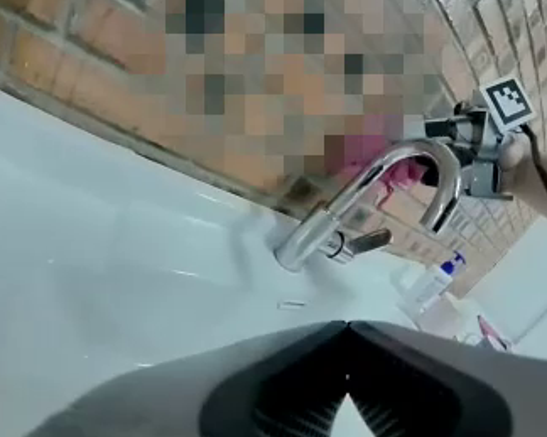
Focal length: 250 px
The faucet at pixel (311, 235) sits 0.346 m from the camera.
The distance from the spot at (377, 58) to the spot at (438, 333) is 0.527 m.
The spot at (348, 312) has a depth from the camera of 0.406 m.
